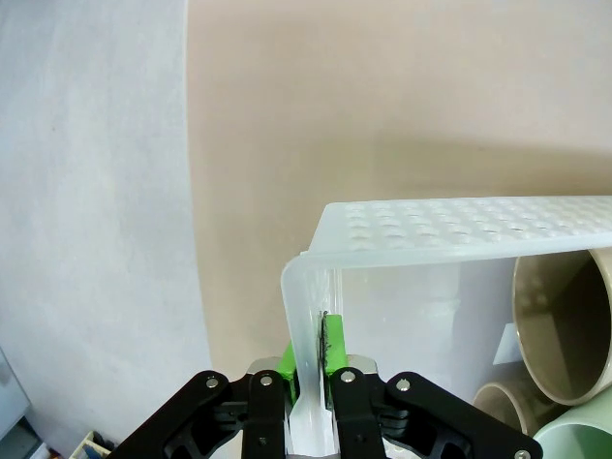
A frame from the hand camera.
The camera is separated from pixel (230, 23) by 0.17 m.
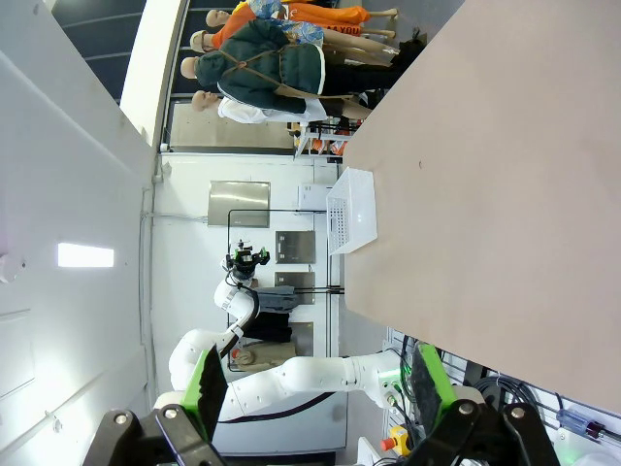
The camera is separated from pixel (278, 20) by 1.94 m.
